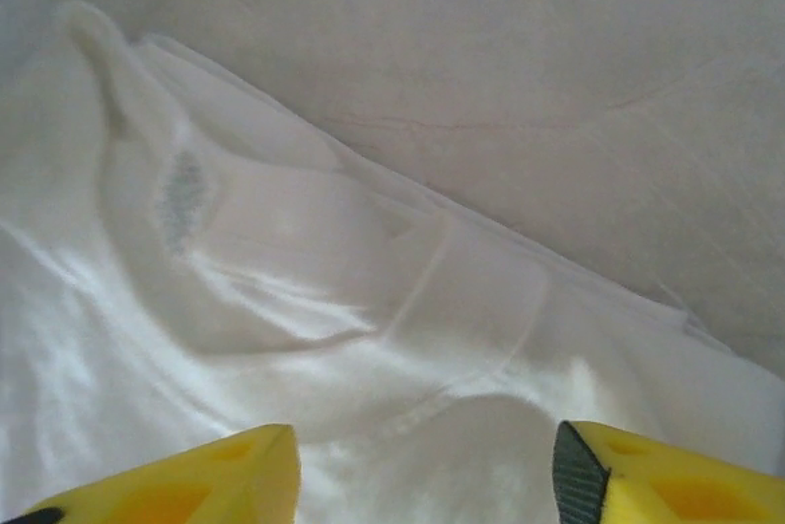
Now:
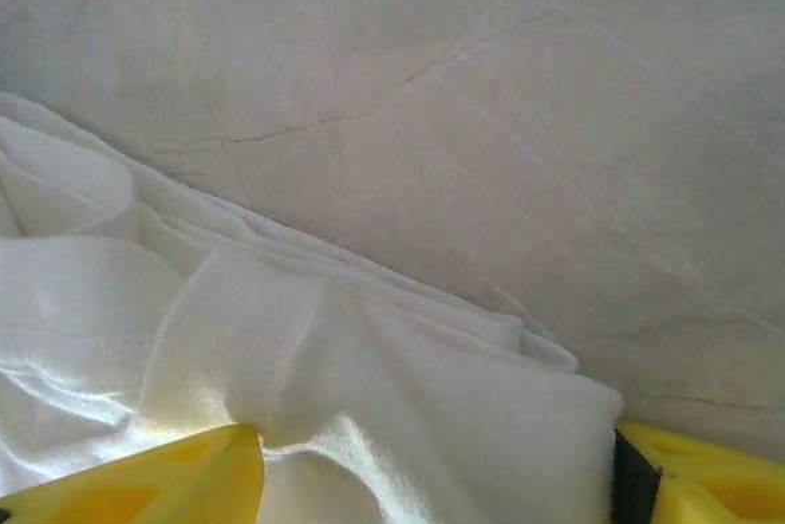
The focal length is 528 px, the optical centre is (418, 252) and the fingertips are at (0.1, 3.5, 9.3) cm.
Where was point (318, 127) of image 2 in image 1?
[516, 130]
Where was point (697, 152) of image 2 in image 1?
out of view
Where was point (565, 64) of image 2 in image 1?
[764, 121]
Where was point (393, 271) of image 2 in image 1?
[567, 259]
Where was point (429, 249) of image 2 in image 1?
[606, 246]
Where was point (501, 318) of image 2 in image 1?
[672, 309]
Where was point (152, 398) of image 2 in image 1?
[406, 323]
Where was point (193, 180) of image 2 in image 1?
[368, 151]
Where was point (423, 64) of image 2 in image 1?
[634, 97]
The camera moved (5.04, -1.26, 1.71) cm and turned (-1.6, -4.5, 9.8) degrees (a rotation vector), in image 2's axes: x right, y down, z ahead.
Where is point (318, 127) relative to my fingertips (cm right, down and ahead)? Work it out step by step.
Same point in image 1: (516, 130)
Lens distortion: small
Without the rotation = (516, 130) rotated by (1.6, 4.5, -9.8) degrees = (536, 93)
Parallax in x = 536 - 318 = 218 px
Pixels from centre = 536 - 418 = 118 px
Depth = (focal length · move right - pixels from centre · move ahead) / parallax = (528 · 5.04 - 118 · 1.71) / 218 = (2661.12 - 201.78) / 218 = 2459.34 / 218 = 11.3 cm
Right of the camera = (x - centre x) · depth / focal length = (318 - 418) · 11.3 / 528 = -2.1 cm
Down from the camera = (y - centre y) · depth / focal length = (127 - 252) · 11.3 / 528 = -2.7 cm
Offset = (right, down, depth) - fingertips = (-2.1, -2.7, 11.3) - (0.1, 3.5, 9.3) = (-2.2, -6.2, 2.0) cm
Between the fingers? no
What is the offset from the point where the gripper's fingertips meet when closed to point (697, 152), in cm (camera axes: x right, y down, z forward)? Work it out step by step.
Same point in image 1: out of view, so can't triangulate
Depth by eye ≈ 7.7 cm
Right of the camera = (x - centre x) · depth / focal length = (697 - 418) · 7.7 / 528 = 4.1 cm
Down from the camera = (y - centre y) · depth / focal length = (152 - 252) · 7.7 / 528 = -1.5 cm
Offset = (right, down, depth) - fingertips = (4.1, -1.5, 7.7) - (0.1, 3.5, 9.3) = (4.0, -5.0, -1.6) cm
Between the fingers? no
